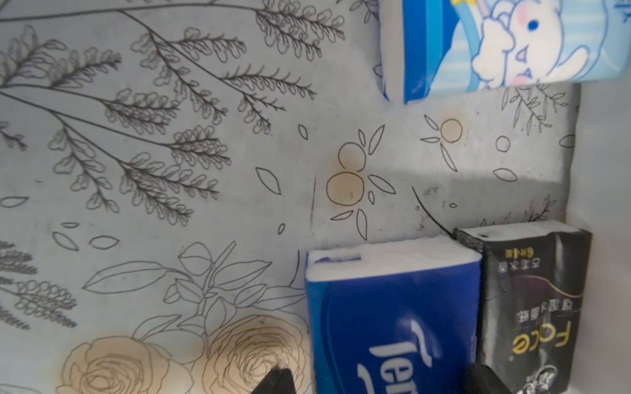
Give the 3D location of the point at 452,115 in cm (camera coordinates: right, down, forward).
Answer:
(4.8, -2.7, 10.4)

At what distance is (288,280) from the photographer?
10.8cm

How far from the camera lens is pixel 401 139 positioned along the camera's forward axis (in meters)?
0.104

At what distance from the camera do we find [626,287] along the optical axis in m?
0.086

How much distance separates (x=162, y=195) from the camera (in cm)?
10.0

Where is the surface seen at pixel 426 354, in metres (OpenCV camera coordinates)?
(0.032, 0.042, 0.085)

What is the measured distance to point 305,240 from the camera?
0.350ft

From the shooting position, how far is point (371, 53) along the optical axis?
0.098m

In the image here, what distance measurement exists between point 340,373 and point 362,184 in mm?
53

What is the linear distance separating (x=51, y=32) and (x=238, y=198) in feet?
0.187

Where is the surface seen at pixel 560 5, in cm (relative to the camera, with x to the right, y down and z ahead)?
(6.3, -4.7, 7.2)

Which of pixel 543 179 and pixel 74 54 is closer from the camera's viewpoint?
pixel 74 54

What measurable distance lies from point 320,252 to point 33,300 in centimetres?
7.8

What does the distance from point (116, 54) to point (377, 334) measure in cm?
9.7

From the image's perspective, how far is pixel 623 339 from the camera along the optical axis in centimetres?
8.8

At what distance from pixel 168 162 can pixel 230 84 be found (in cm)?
2.7

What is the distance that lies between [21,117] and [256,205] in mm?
59

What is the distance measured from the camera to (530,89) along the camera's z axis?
105mm

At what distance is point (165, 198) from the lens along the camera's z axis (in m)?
0.100
